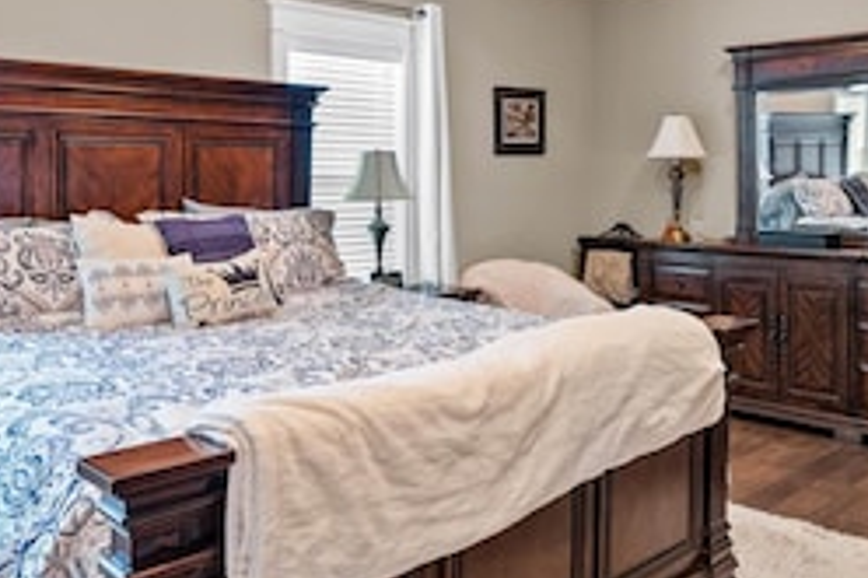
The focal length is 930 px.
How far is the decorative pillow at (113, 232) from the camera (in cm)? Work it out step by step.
Endpoints: (72, 234), (163, 239)
Physical span ≈ 33.6 cm
Span in the image = √((163 - 72)² + (239 - 234)²) = 91 px
Depth = focal length × physical span / span in the image = 930 × 33.6 / 91 = 343.4 cm
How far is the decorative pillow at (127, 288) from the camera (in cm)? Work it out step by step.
Endpoints: (76, 271), (191, 269)
Physical span ≈ 38.9 cm
Span in the image = √((191 - 76)² + (271 - 269)²) = 115 px
Depth = focal length × physical span / span in the image = 930 × 38.9 / 115 = 314.6 cm
